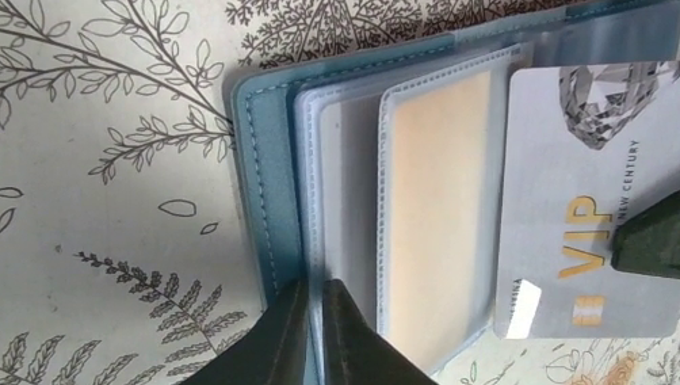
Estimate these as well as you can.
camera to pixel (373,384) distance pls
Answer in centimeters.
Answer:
8.0 cm
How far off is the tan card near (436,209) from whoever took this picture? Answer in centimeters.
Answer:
15.3 cm
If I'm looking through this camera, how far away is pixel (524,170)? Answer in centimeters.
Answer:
15.9 cm
